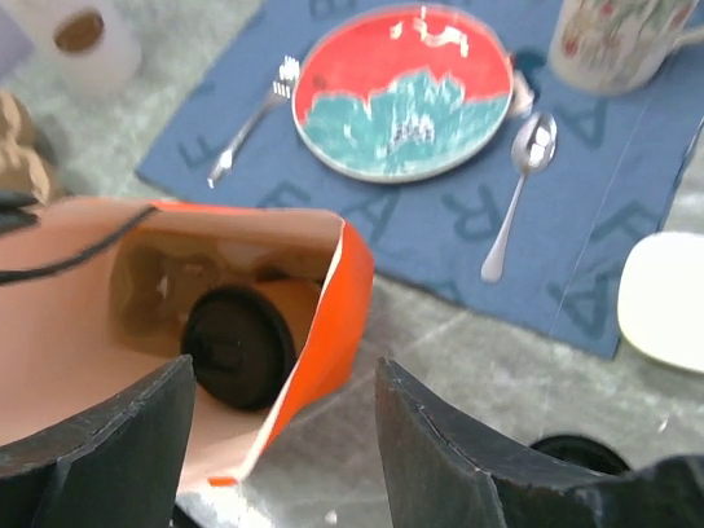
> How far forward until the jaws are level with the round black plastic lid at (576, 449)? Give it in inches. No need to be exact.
3
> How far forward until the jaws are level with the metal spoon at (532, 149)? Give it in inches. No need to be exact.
13
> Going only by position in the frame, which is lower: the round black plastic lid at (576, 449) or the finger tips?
the round black plastic lid at (576, 449)
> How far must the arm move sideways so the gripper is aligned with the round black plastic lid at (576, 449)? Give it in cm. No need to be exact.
right: 21
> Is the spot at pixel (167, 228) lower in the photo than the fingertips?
no
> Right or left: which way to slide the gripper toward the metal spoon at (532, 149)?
right
